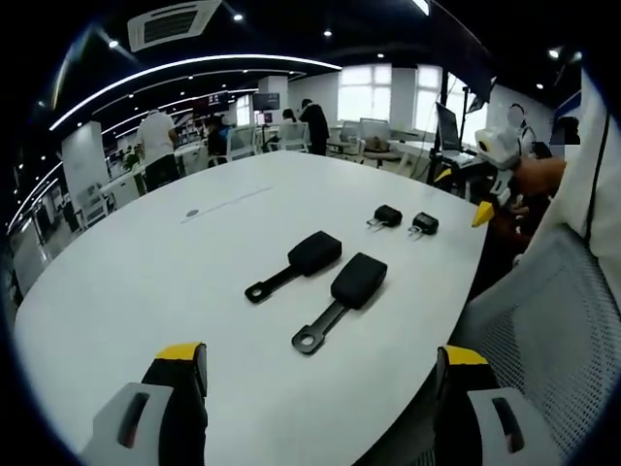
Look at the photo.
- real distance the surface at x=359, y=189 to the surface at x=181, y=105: 23 feet.
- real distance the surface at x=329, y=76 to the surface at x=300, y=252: 19 feet.
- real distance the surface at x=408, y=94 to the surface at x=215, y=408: 16 feet.
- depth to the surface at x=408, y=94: 10 feet.
